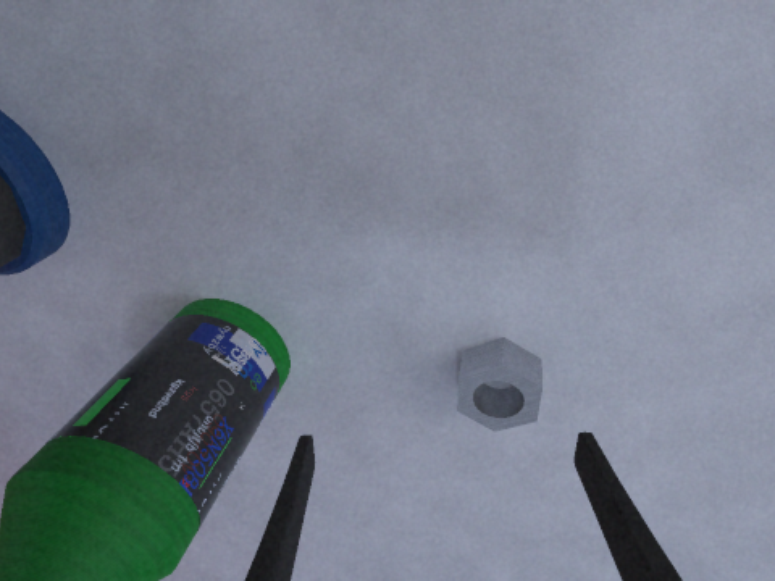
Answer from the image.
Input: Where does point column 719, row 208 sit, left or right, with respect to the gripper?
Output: Right
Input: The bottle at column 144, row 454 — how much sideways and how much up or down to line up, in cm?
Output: 10.8 cm to the left; 4.7 cm down
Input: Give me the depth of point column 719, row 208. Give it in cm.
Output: 18.9 cm
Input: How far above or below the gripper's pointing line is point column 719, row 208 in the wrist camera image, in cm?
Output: 3.6 cm up
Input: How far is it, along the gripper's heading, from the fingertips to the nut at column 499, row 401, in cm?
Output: 10.8 cm
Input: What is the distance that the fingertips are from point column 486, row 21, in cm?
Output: 14.0 cm
